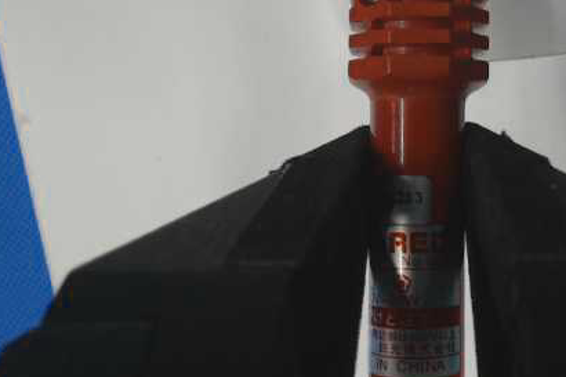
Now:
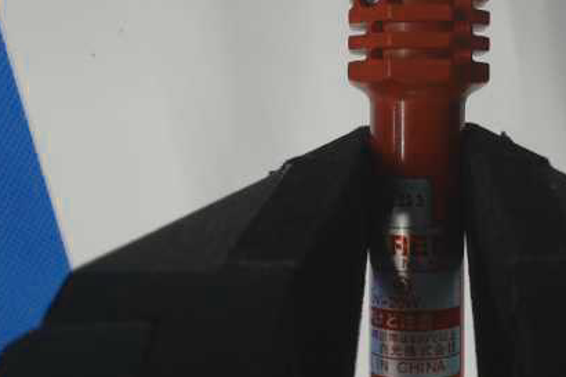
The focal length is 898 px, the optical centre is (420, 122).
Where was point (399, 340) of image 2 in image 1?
moved
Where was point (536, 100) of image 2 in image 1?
hidden
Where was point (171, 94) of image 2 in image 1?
hidden
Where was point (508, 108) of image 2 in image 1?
hidden
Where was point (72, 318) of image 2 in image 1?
on the gripper
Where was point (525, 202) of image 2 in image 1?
on the gripper
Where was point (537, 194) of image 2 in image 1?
on the gripper
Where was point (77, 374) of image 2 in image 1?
on the gripper
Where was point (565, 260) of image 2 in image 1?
on the gripper
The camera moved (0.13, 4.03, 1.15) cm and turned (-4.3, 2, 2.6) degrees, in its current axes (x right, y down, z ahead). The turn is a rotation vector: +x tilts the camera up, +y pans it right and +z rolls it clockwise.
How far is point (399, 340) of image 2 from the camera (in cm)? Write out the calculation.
Match in image 1: it moved, so can't triangulate
Depth by eye ≈ 14.6 cm
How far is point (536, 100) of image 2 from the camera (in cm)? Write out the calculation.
Match in image 1: hidden, so can't triangulate
Depth by eye ≈ 21.8 cm
